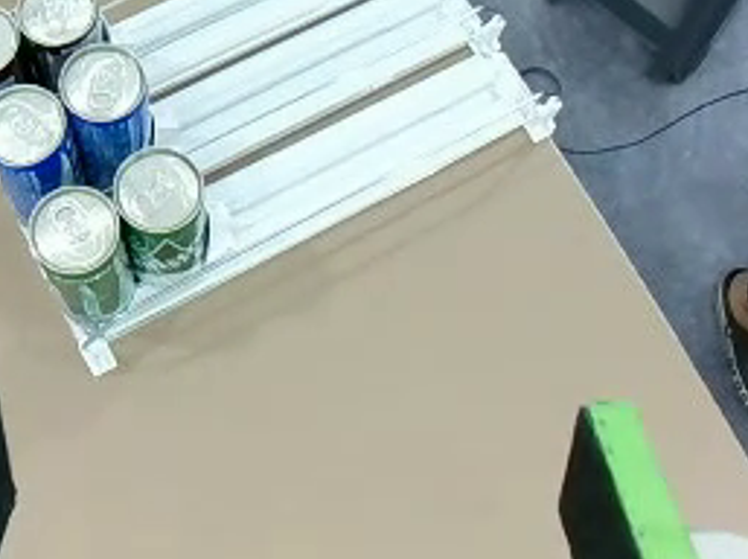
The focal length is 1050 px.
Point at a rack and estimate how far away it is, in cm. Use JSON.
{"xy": [324, 74], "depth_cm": 77.3}
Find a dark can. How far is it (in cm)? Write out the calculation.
Location: (74, 222)
Edge pixels: (47, 273), (120, 236)
Apparent size = √((120 - 47)² + (273 - 236)²) = 82 px
Physical size ≈ 4.6 cm
Distance from the camera = focal length · physical size / apparent size = 1050 · 4.6 / 82 = 58.9 cm
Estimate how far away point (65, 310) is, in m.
0.653
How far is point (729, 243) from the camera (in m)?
1.701
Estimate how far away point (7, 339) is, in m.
0.692
